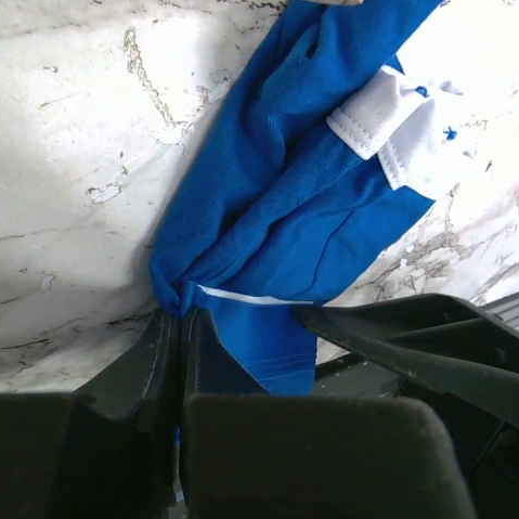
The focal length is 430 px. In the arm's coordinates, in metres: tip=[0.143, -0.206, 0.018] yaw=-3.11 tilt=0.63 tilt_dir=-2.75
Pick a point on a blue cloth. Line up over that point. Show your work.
Blue cloth: pixel (281, 215)
Going straight down, the gripper lands at: (170, 302)
Offset right in the picture ≈ 0.036 m
Offset up in the picture ≈ 0.032 m
Picture right, in the arm's axes = (cos(yaw), sin(yaw)) = (cos(-3.11), sin(-3.11)) = (-1.000, -0.032)
Picture up, in the arm's axes = (-sin(yaw), cos(yaw)) = (0.032, -1.000)
Move = offset right × picture right + offset up × picture up = 0.036 × (-1.000, -0.032) + 0.032 × (0.032, -1.000) = (-0.035, -0.033) m
Target = tip + move = (0.143, -0.206) + (-0.035, -0.033) = (0.108, -0.239) m
Distance to move = √((-0.035)² + (-0.033)²) = 0.048 m
Lined up already (within 0.02 m)? 0.048 ≥ 0.02, so no
